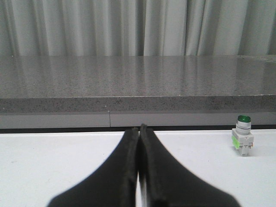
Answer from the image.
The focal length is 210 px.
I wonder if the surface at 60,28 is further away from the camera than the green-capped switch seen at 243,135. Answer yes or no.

yes

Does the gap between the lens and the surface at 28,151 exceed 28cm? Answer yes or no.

yes

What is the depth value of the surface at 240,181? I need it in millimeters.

373mm

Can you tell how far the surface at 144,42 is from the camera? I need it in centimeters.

108.9cm

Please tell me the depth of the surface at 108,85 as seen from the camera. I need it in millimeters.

605mm

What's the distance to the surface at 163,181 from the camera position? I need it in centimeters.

6.7cm

